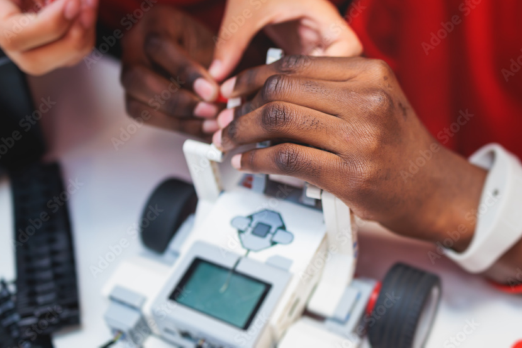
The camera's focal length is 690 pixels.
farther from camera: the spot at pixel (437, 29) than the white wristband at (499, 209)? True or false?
True.
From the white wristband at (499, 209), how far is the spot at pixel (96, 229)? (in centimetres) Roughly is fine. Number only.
21
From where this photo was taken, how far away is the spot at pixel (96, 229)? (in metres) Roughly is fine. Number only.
0.38
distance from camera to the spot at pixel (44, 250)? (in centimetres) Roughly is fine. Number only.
36
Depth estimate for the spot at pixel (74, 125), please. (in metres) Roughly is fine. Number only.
0.43
